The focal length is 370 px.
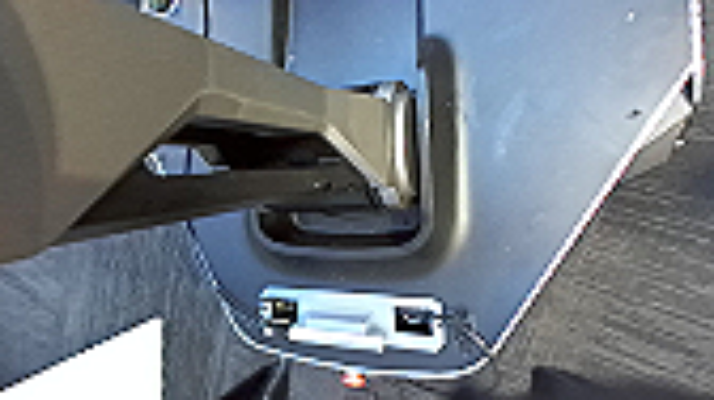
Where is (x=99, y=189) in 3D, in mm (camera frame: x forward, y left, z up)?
(114, 76, 4)

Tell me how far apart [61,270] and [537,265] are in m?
1.433

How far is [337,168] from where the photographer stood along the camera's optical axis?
0.291 m

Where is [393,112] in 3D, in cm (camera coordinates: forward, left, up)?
(34.2, -4.3, 8.4)

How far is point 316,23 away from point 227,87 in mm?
370

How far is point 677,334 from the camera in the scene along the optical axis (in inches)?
23.10

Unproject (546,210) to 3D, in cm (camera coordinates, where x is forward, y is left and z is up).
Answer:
(36.3, -19.5, -0.7)

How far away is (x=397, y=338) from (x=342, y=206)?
162mm

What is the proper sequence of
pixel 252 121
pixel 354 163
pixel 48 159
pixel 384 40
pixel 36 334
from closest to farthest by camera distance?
pixel 48 159 → pixel 252 121 → pixel 354 163 → pixel 384 40 → pixel 36 334

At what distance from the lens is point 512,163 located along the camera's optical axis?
375 millimetres

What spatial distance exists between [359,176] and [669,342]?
63.0cm

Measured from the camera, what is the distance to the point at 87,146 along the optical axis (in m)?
0.110

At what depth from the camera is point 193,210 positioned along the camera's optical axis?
161 mm

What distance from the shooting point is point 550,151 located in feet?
1.189

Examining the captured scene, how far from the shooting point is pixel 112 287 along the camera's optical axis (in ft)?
3.701

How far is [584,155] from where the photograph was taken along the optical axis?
0.351 metres

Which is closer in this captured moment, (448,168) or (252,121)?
(252,121)

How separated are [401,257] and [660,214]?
45.7 centimetres

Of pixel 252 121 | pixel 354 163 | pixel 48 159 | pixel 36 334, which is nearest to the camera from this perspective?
pixel 48 159

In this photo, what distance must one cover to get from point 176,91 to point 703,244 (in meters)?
0.743

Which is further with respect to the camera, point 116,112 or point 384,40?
point 384,40

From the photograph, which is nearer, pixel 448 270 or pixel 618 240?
pixel 448 270

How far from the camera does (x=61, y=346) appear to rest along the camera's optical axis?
1288mm
